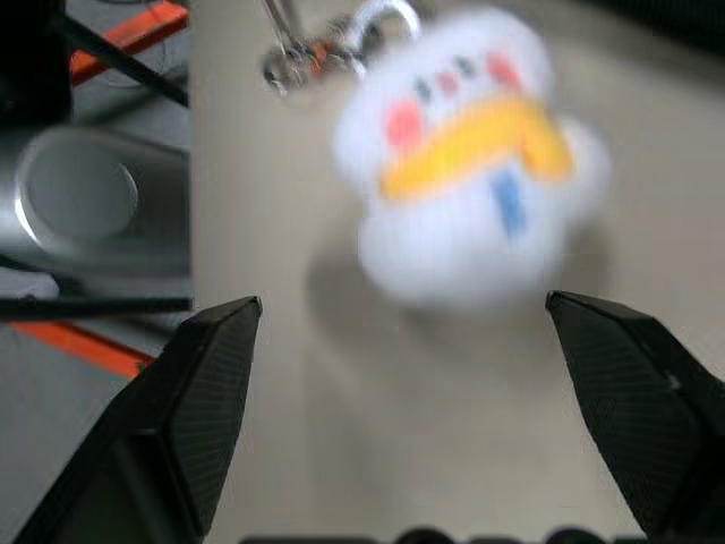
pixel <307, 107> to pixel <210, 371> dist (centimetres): 9.0
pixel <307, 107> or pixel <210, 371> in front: pixel <210, 371>
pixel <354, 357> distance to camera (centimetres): 13.4
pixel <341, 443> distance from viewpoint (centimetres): 13.5
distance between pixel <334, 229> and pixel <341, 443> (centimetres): 6.5
